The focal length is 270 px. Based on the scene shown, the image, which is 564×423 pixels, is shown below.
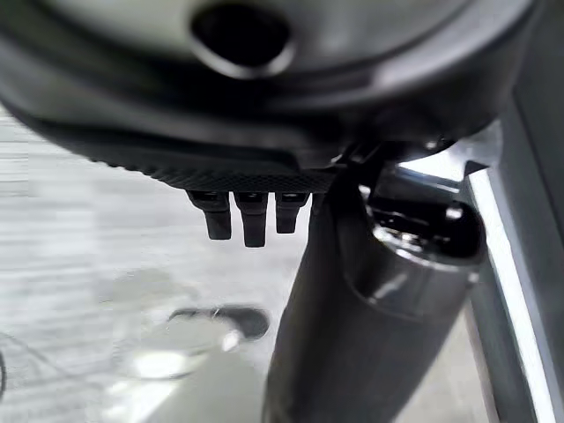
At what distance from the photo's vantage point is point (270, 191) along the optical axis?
3.86 inches

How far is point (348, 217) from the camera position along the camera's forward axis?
65 mm

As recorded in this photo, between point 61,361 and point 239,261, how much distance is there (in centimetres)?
37.6

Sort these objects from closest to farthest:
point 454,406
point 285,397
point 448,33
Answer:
point 448,33 < point 285,397 < point 454,406

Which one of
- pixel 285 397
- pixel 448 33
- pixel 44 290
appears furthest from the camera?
pixel 44 290

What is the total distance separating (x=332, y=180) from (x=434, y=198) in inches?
1.11

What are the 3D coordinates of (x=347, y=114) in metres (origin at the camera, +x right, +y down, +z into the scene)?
(0.011, -0.023, 0.057)

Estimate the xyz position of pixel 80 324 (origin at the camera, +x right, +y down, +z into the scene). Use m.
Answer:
(-0.416, 0.200, 0.518)

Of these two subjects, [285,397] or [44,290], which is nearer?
[285,397]

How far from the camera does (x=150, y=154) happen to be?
64mm

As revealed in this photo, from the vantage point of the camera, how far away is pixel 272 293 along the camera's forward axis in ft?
2.05

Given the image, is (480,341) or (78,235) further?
(480,341)

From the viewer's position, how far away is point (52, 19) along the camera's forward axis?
0.05 metres

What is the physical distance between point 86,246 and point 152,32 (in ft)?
2.08

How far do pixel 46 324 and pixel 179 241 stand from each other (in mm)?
278

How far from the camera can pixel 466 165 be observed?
2.47 inches

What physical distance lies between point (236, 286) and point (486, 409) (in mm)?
812

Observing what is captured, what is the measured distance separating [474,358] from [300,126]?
0.99 m

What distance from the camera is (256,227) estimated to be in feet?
0.56

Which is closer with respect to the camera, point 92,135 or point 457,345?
point 92,135

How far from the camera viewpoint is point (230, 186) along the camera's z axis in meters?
0.09

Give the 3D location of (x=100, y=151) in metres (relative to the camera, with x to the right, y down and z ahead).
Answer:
(-0.047, -0.017, 0.065)

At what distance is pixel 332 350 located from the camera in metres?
0.07
